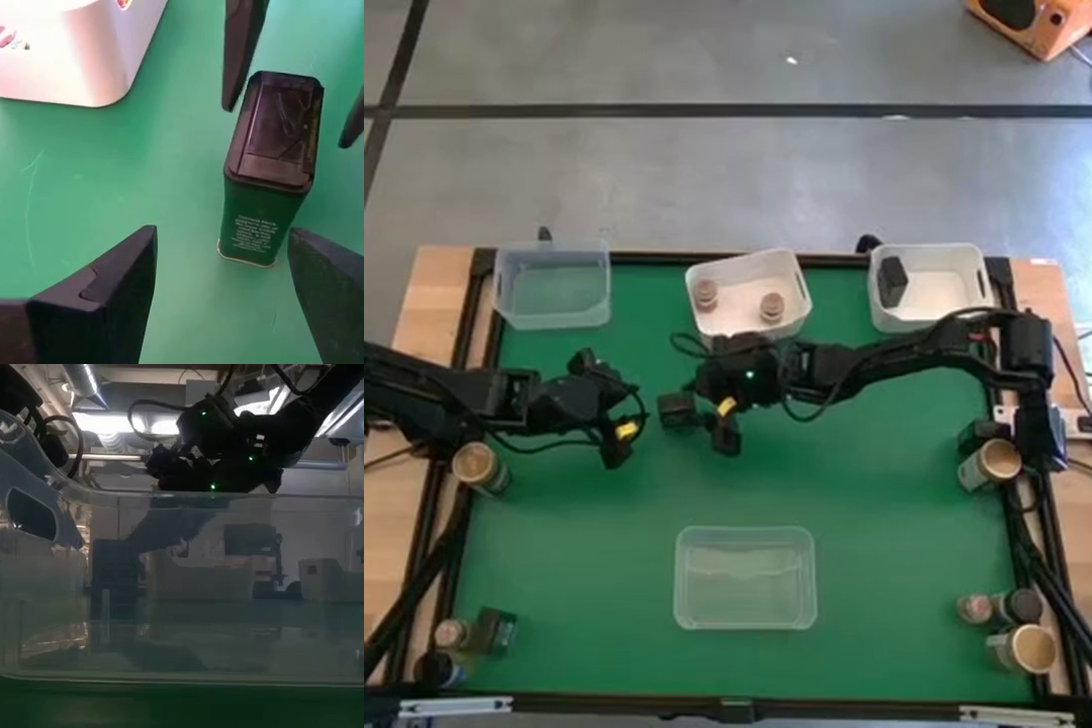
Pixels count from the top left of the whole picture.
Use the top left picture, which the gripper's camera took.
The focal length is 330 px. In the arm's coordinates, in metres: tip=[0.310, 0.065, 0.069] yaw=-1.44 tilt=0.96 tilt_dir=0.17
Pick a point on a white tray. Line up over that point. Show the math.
White tray: pixel (50, 50)
Spot straight below the gripper: (213, 304)
Offset right in the picture ≈ -0.095 m
Offset up in the picture ≈ 0.141 m
Picture right, in the arm's axes = (cos(yaw), sin(yaw)) = (cos(-1.44), sin(-1.44)) = (0.130, -0.991)
Picture up, in the arm's axes = (-sin(yaw), cos(yaw)) = (0.991, 0.130)
Move = offset right × picture right + offset up × picture up = -0.095 × (0.130, -0.991) + 0.141 × (0.991, 0.130) = (0.127, 0.112) m
Goal = tip + move = (0.310, 0.065) + (0.127, 0.112) = (0.437, 0.177) m
Distance to move = √(0.127² + 0.112²) = 0.169 m
Lined up to begin with (within 0.02 m)? 0.169 ≥ 0.02, so no
